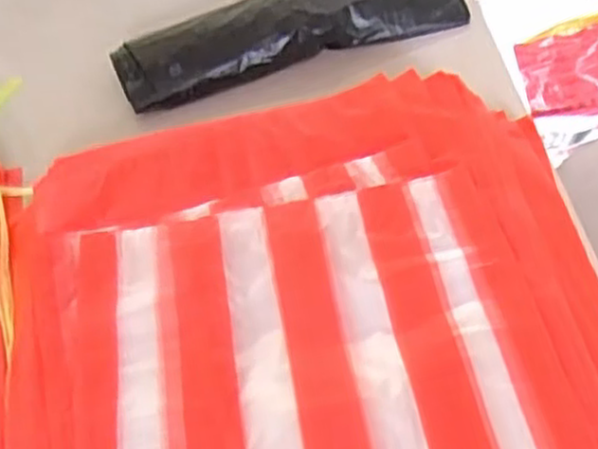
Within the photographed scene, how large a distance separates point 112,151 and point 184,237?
131mm

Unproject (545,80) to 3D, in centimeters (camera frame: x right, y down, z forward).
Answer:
(35.9, -21.1, 107.2)

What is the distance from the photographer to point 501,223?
1.810 ft

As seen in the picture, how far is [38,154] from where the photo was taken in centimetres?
68.1

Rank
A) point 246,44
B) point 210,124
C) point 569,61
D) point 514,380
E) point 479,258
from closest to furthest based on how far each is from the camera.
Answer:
point 514,380
point 479,258
point 210,124
point 246,44
point 569,61

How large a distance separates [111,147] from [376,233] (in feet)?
0.807

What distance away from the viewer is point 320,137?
1.995 feet

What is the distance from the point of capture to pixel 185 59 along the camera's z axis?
2.286 feet

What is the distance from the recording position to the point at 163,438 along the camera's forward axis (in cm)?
47.1

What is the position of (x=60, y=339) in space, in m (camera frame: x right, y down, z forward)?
(-0.163, 0.079, 0.519)

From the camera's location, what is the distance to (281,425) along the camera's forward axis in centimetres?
47.3

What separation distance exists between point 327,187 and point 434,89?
0.450 ft

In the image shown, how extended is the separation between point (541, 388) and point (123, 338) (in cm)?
27.6

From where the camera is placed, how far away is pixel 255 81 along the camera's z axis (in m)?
0.735

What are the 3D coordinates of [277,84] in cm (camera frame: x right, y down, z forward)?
(-2.1, -13.7, 72.9)

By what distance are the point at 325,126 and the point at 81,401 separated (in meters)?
0.282

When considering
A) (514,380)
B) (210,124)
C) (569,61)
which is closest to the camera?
(514,380)

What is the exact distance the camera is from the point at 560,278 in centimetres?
53.4

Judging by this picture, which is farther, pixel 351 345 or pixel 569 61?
pixel 569 61

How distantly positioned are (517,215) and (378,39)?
0.889 feet

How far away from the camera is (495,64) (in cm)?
74.1

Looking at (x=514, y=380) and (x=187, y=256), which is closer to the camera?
(x=514, y=380)

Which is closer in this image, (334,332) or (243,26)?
(334,332)
